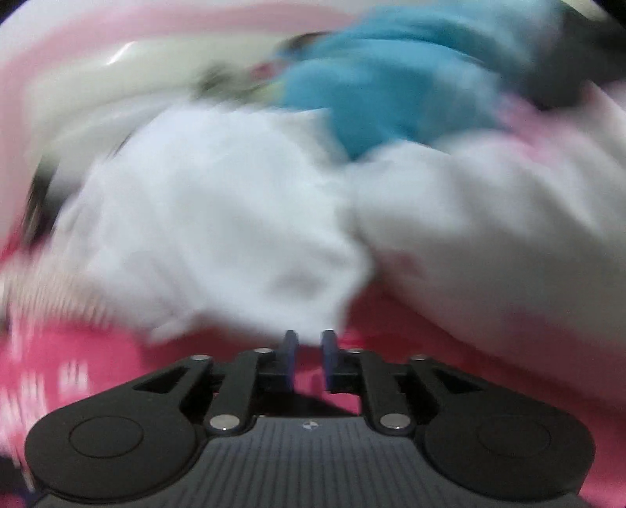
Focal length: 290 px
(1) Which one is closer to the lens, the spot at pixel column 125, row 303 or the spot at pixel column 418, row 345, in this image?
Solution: the spot at pixel column 125, row 303
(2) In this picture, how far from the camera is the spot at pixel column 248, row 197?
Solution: 7.1 inches
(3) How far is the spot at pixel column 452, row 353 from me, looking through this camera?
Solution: 7.1 inches
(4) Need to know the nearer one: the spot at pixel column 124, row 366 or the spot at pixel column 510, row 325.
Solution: the spot at pixel column 510, row 325
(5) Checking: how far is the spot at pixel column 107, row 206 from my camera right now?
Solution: 6.3 inches
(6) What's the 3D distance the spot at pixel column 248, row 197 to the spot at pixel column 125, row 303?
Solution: 4.0 inches
